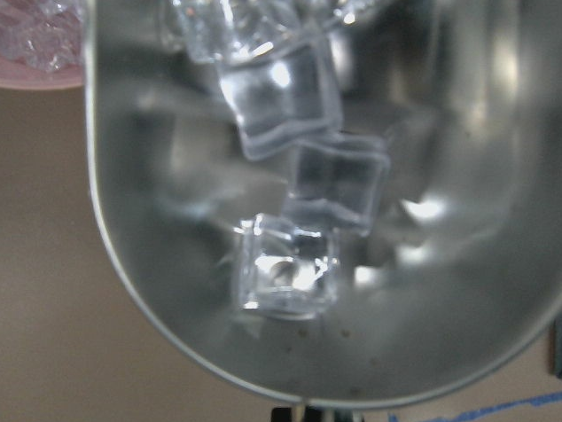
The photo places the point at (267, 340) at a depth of 0.146 m.
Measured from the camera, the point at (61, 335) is 0.309 m away.
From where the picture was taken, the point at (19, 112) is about 0.272 m away.
